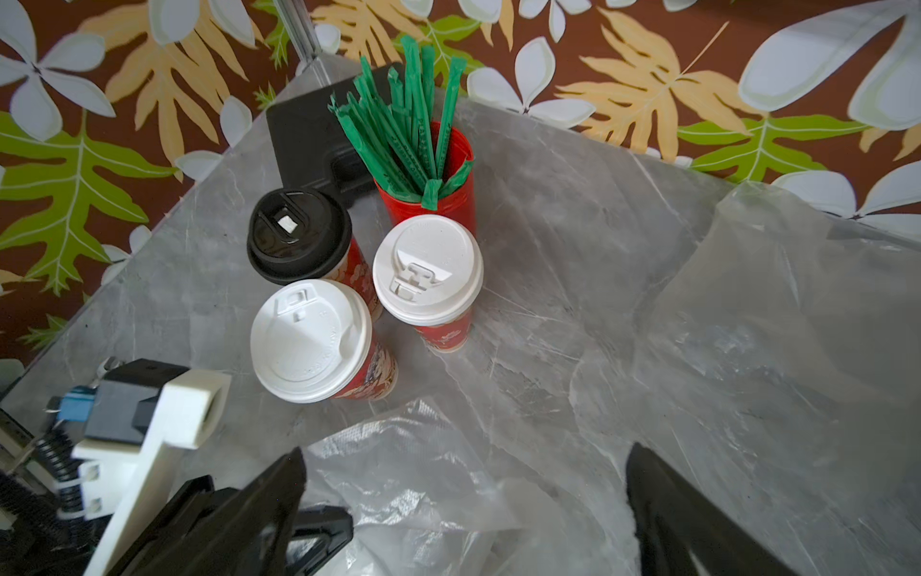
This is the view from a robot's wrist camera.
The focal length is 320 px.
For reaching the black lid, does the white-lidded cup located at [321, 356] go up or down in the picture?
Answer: up
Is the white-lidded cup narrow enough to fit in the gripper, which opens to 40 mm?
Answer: no
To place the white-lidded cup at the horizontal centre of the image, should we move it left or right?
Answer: right
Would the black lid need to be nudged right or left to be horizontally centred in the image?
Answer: right
